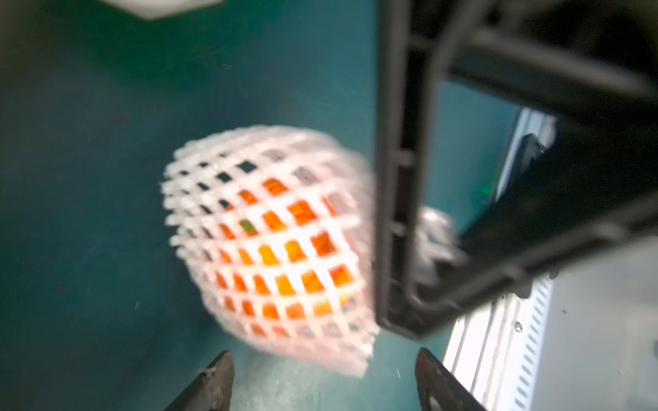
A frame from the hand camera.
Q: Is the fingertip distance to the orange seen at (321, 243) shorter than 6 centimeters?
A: Yes.
